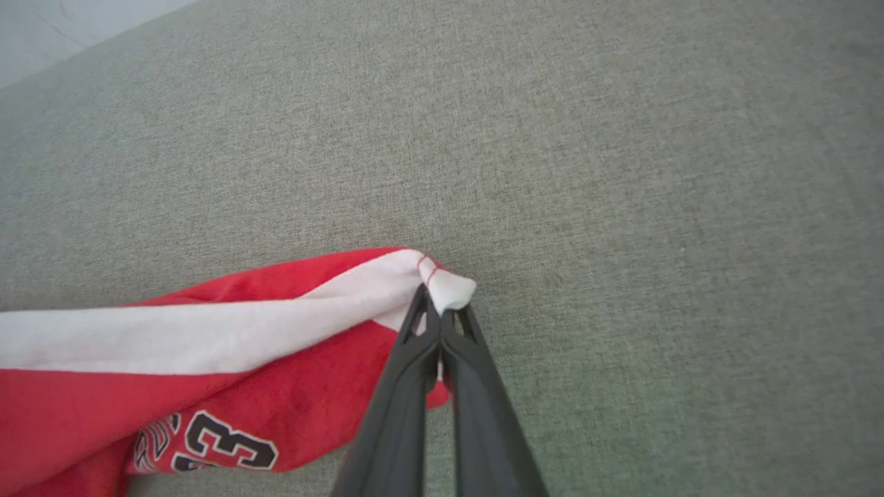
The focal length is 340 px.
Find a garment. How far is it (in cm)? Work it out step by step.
Location: (213, 375)
Opposite edges: (217, 279), (251, 468)
Size in pixels = √((251 - 217)² + (468 - 279)²) = 192 px
Real size ≈ 6.7 cm
Distance = focal length · real size / size in pixels = 340 · 6.7 / 192 = 11.9 cm
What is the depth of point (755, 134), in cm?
13.3
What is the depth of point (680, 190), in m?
0.130
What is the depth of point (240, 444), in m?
0.115
